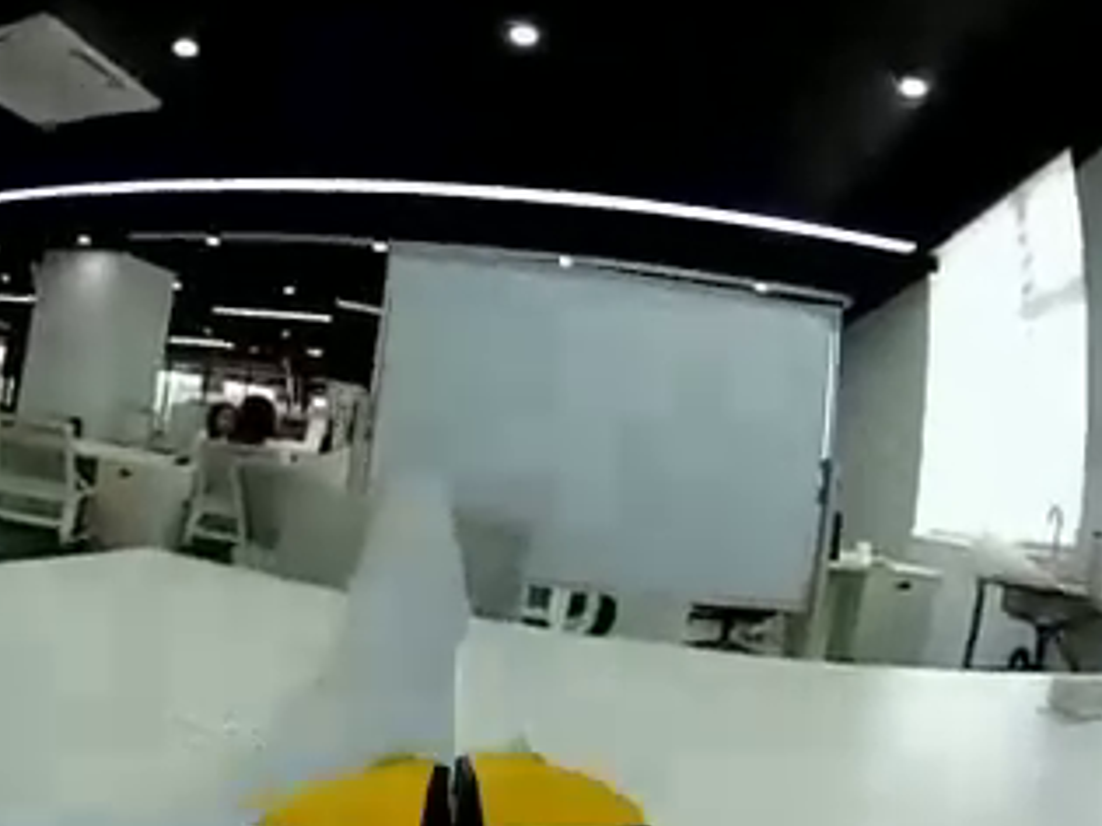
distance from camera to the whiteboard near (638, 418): 53 in
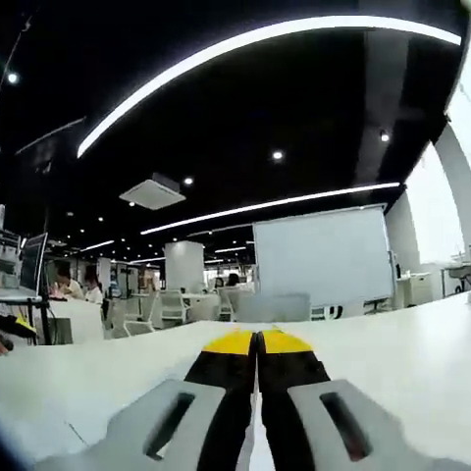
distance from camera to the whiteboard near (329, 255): 49 in
